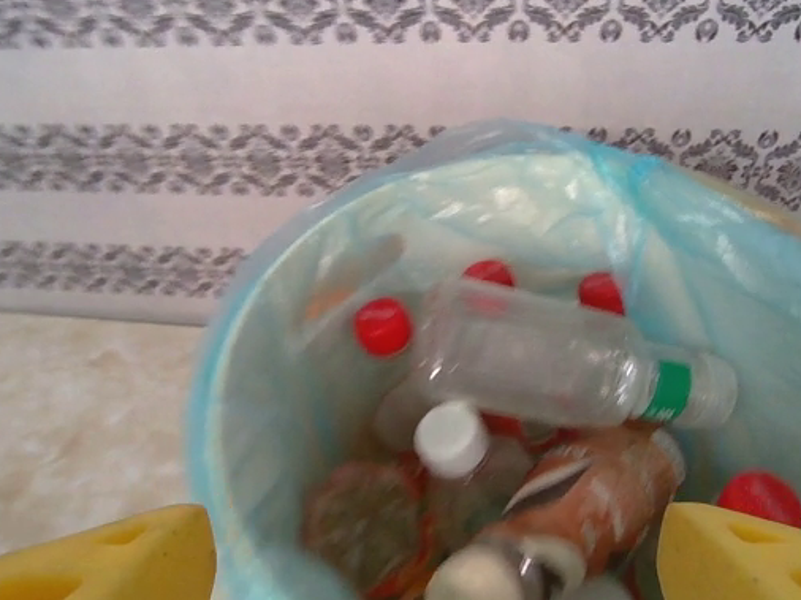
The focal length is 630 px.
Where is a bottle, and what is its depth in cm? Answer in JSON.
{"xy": [515, 352], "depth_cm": 29.3}
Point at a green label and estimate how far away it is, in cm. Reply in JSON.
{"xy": [673, 388], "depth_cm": 30.5}
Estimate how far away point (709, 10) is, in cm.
38.6
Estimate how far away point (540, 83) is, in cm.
43.6
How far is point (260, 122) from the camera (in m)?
0.492
